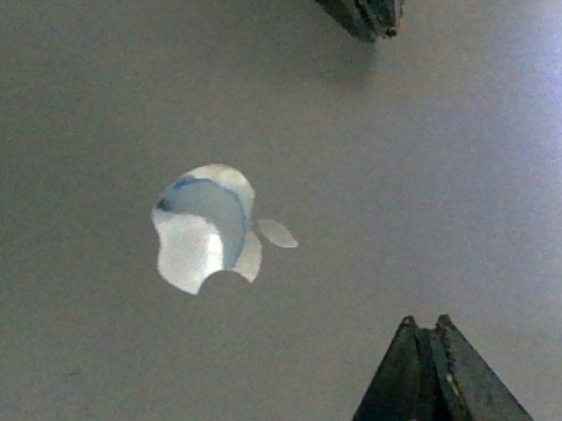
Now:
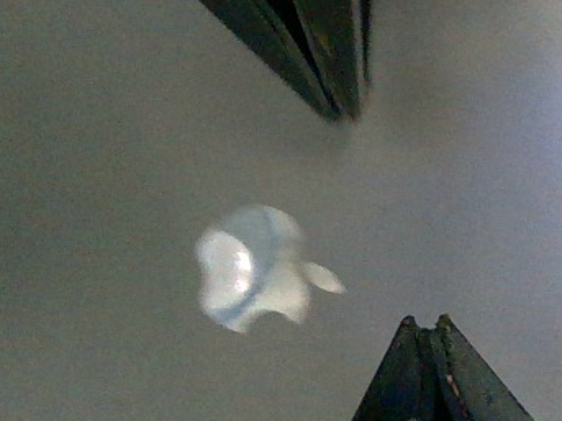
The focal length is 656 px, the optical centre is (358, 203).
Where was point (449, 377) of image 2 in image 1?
on the gripper
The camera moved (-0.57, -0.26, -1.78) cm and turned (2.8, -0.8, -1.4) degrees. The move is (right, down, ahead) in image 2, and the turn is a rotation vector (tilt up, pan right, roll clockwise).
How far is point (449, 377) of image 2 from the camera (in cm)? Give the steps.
Match in image 1: it moves with the camera, so can't triangulate
Depth by eye ≈ 8.3 cm
